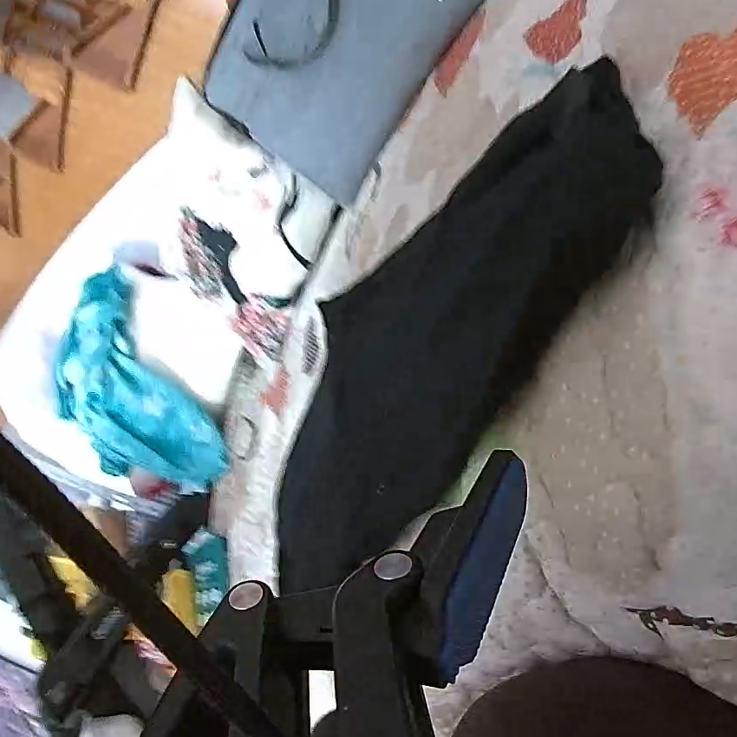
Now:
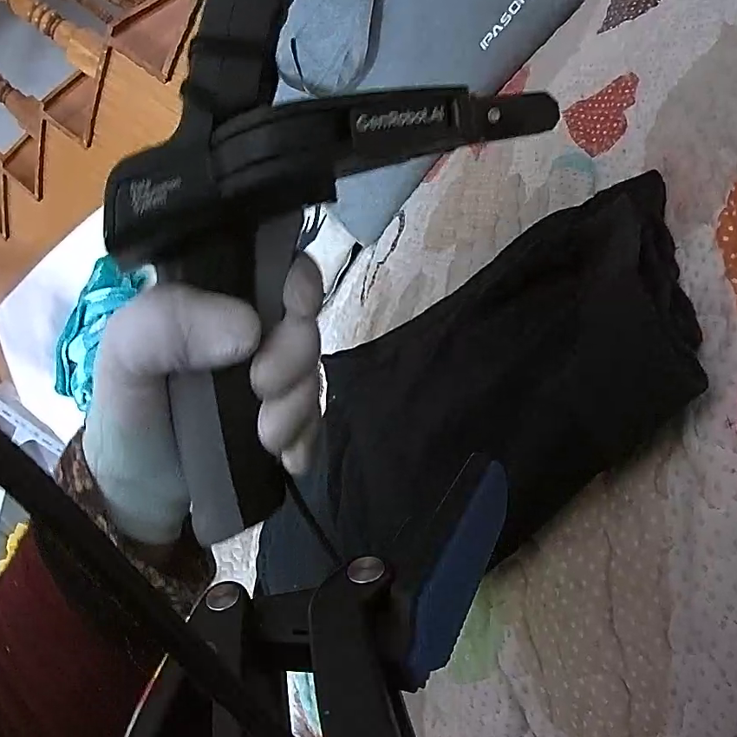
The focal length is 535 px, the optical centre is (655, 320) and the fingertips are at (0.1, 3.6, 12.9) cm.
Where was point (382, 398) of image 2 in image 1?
[378, 328]
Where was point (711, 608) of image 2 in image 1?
[703, 376]
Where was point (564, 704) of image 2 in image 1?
[579, 533]
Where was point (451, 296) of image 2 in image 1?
[435, 213]
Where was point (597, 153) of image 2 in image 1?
[558, 60]
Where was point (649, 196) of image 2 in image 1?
[606, 75]
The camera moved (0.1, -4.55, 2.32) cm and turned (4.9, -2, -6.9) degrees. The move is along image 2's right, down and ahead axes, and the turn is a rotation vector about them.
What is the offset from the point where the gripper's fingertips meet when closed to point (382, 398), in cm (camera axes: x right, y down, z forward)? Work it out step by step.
Match in image 1: (378, 328)
Lens distortion: too large to triangulate
Depth ≈ 30.2 cm
Right of the camera ≈ -17.1 cm
Down from the camera ≈ 4.9 cm
From the fingertips = (right, down, depth) - fingertips = (-17.1, 4.9, 30.2) - (0.1, 3.6, 12.9) = (-17.2, 1.3, 17.3) cm
Is that point where the fingertips would close? no
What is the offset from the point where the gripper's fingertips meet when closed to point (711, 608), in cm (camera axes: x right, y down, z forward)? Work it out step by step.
Match in image 1: (703, 376)
Lens distortion: too large to triangulate
Depth ≈ 12.7 cm
Right of the camera ≈ 1.5 cm
Down from the camera ≈ 7.6 cm
From the fingertips = (right, down, depth) - fingertips = (1.5, 7.6, 12.7) - (0.1, 3.6, 12.9) = (1.4, 4.0, -0.2) cm
Is that point where the fingertips would close? no
